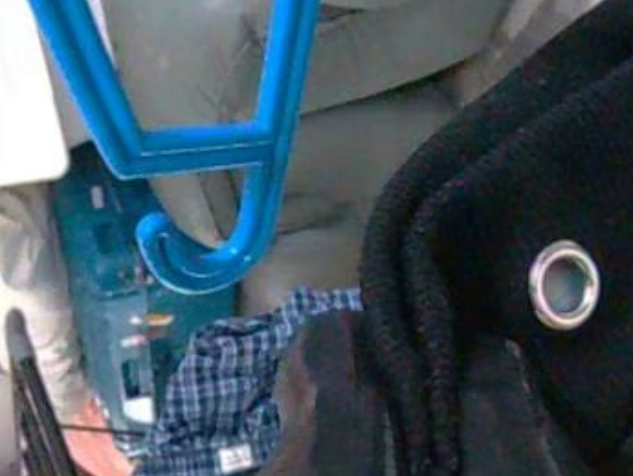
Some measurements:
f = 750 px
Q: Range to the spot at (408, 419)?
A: approximately 71 mm
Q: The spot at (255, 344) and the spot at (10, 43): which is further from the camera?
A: the spot at (10, 43)
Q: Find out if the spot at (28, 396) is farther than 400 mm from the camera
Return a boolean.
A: true
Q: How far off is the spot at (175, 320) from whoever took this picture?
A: approximately 1220 mm
